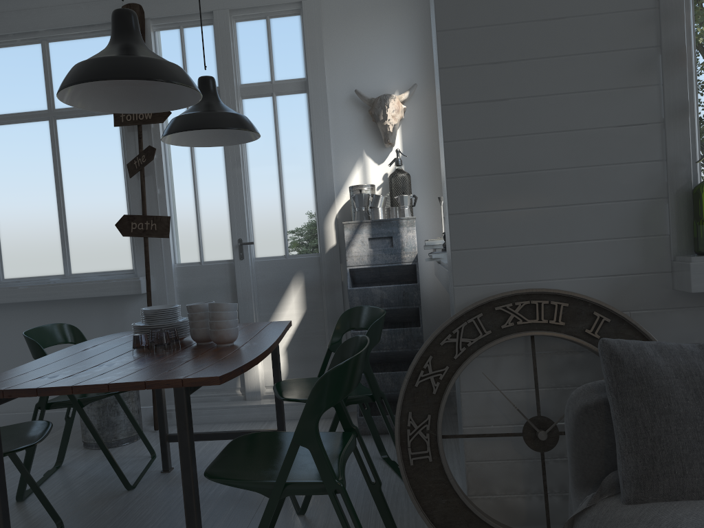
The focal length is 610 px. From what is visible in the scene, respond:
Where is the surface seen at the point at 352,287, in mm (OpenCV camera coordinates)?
(2, 87, 4429)

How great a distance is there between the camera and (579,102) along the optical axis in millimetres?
2432

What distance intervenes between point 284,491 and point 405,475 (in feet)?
1.83

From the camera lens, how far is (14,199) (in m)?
5.21

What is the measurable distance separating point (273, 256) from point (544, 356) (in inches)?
116

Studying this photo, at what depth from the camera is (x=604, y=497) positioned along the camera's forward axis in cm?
195

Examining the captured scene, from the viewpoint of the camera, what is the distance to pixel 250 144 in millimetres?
4995

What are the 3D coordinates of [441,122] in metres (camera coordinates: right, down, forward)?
(0.37, -0.64, 2.55)

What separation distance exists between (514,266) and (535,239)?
0.14 metres

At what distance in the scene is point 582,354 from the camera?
8.17 feet

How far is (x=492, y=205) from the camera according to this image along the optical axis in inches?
97.9

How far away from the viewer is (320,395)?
2.01m

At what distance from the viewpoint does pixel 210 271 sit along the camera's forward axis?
200 inches

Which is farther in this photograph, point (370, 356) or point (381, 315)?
point (370, 356)

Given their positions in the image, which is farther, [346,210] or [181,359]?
[346,210]

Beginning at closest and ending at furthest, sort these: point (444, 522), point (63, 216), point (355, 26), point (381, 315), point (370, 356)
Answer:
point (444, 522) < point (381, 315) < point (370, 356) < point (355, 26) < point (63, 216)

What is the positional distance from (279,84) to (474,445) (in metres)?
3.45

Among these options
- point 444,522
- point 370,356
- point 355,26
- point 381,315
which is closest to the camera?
point 444,522

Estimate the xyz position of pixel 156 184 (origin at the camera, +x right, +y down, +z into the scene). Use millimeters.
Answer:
(-1607, -743, 5008)

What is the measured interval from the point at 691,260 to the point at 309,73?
3.40 m

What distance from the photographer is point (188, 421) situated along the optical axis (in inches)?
88.3

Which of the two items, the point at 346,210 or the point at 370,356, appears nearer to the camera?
the point at 370,356

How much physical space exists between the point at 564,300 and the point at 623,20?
1.13 metres
